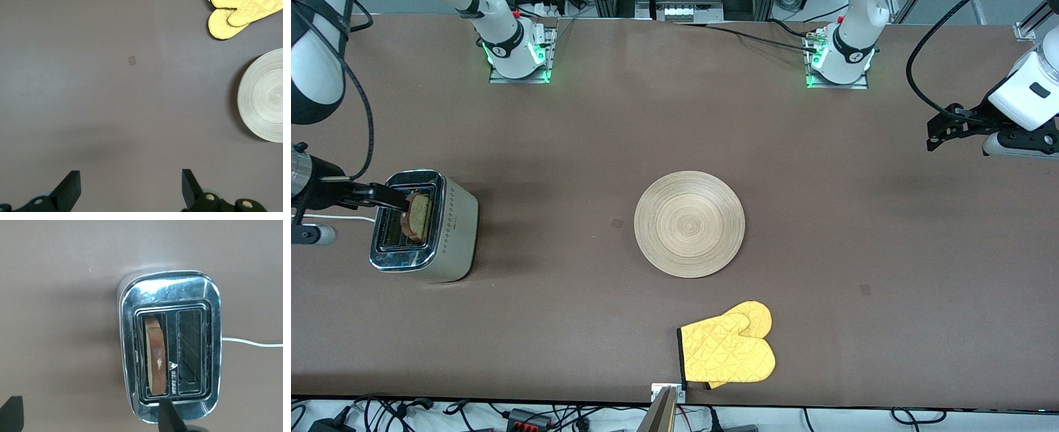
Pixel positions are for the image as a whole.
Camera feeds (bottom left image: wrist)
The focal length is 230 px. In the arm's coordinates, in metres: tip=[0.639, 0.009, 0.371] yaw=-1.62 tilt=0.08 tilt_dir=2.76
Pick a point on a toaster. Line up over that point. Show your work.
Toaster: pixel (170, 348)
Going straight down, the gripper lands at: (106, 314)
Offset right in the picture ≈ 0.102 m
Offset up in the picture ≈ -0.024 m
Picture right, in the arm's axes = (cos(yaw), sin(yaw)) = (cos(-1.62), sin(-1.62)) = (-0.049, -0.999)
Picture up, in the arm's axes = (-sin(yaw), cos(yaw)) = (0.999, -0.049)
Move = offset right * picture right + offset up * picture up = 0.102 * (-0.049, -0.999) + (-0.024) * (0.999, -0.049) = (-0.029, -0.101) m
Target = tip + move = (0.639, 0.009) + (-0.029, -0.101) = (0.610, -0.092) m
Length of the move = sqrt((-0.029)^2 + (-0.101)^2) = 0.105 m
Lined up to begin with (within 0.02 m)? 0.105 >= 0.02, so no
